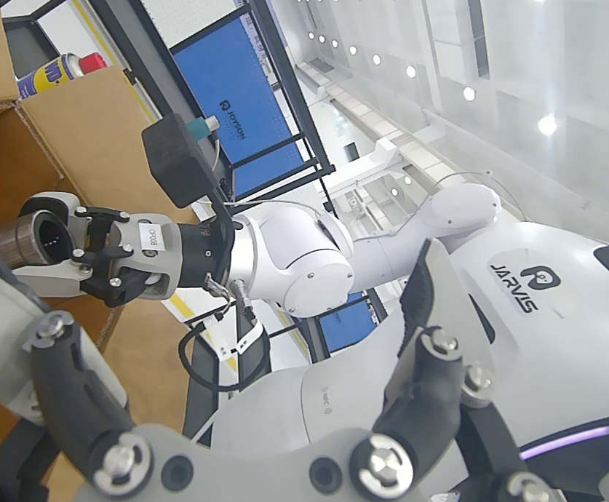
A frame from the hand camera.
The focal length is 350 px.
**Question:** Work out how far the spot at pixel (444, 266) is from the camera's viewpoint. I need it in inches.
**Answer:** ~4.7in

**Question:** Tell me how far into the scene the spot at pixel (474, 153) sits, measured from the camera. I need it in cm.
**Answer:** ~595.1cm

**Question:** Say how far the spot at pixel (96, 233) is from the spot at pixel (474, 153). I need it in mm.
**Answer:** ~6590mm

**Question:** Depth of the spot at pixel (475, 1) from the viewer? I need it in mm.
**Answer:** ~4856mm

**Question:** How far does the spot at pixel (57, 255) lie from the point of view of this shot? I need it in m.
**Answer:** ~0.238m

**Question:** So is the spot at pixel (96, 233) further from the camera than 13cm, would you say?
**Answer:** yes

